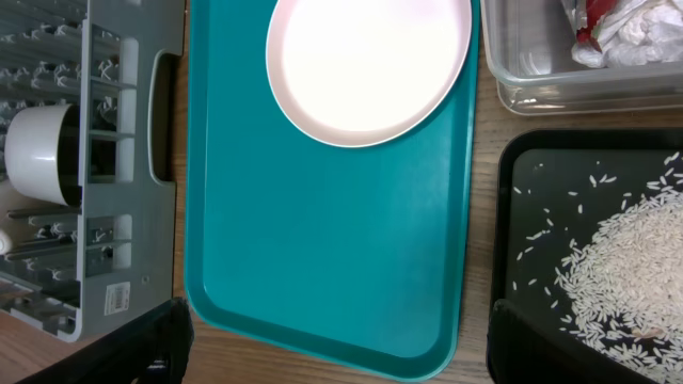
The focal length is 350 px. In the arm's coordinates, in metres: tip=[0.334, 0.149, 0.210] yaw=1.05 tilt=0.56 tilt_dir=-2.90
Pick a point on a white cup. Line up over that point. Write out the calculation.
White cup: pixel (41, 144)
Where the gripper would land: (441, 223)
Offset right in the image ≈ -0.380 m
Offset up in the image ≈ 0.073 m
Image right, in the arm's axes = (cos(yaw), sin(yaw)) = (cos(1.05), sin(1.05)) = (0.498, 0.867)
Image up, in the arm's axes = (-sin(yaw), cos(yaw)) = (-0.867, 0.498)
Move = offset right × image right + offset up × image up = -0.380 × (0.498, 0.867) + 0.073 × (-0.867, 0.498) = (-0.253, -0.293) m
Target = tip + move = (0.334, 0.149) + (-0.253, -0.293) = (0.081, -0.144) m
Distance to move = √((-0.253)² + (-0.293)²) = 0.387 m
Lined up already (within 0.02 m)? 0.387 ≥ 0.02, so no
